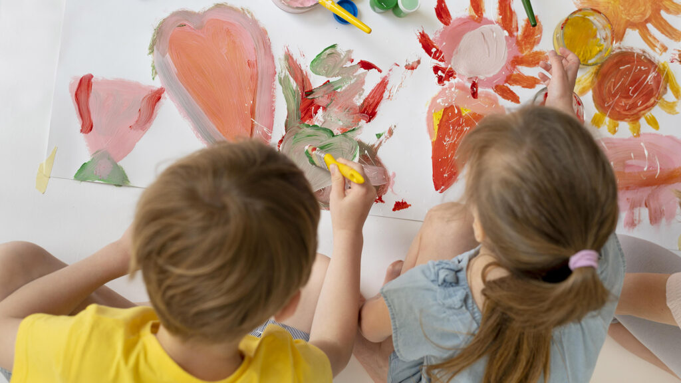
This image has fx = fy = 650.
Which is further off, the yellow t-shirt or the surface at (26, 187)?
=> The farther one is the surface at (26, 187).
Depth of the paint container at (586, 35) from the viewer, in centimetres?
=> Depth: 98.6 cm.
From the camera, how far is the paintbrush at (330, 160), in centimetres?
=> That's 85.8 cm.
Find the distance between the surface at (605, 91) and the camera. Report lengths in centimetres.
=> I'd say 98.1 cm.
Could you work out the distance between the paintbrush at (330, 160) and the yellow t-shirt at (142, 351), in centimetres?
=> Somewhere around 34.2 cm.
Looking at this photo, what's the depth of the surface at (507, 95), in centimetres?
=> About 96.3 cm from the camera.
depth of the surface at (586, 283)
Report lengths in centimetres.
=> The depth is 61.5 cm.
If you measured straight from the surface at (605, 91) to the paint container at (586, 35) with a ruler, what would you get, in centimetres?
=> Estimated: 8.9 cm.
